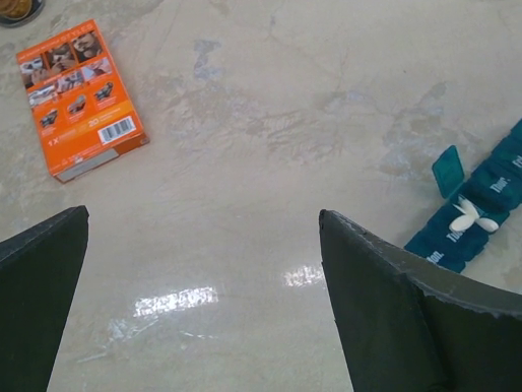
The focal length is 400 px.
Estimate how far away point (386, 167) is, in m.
0.357
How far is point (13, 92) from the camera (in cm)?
46.0
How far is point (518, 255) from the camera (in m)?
0.311
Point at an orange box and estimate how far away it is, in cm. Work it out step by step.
Position in the image: (87, 122)
Edge pixels: (35, 120), (121, 81)
Size in pixels = sqrt((121 - 35)^2 + (120 - 81)^2) = 94 px
True size: about 9.7 cm
Distance from the camera = focal length * true size / size in pixels = 400 * 9.7 / 94 = 41.3 cm
